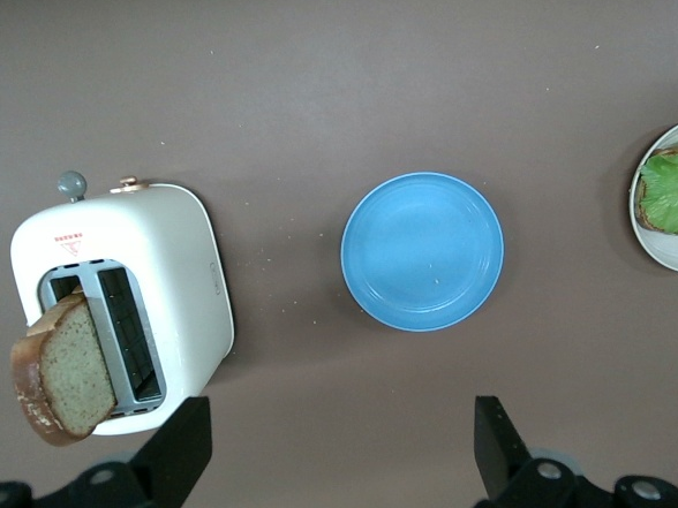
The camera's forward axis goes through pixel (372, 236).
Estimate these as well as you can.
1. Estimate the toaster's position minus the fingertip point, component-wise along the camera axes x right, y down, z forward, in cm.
(-19.5, -5.4, 22.3)
